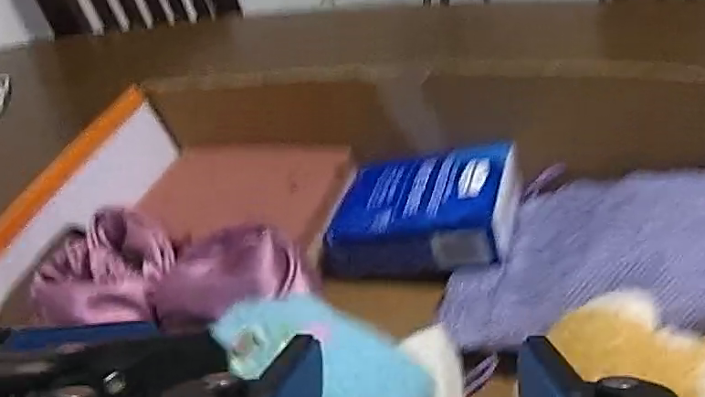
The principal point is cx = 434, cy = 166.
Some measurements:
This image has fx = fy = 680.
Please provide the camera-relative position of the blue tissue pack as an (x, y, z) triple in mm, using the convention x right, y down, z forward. [3, 9, 265]
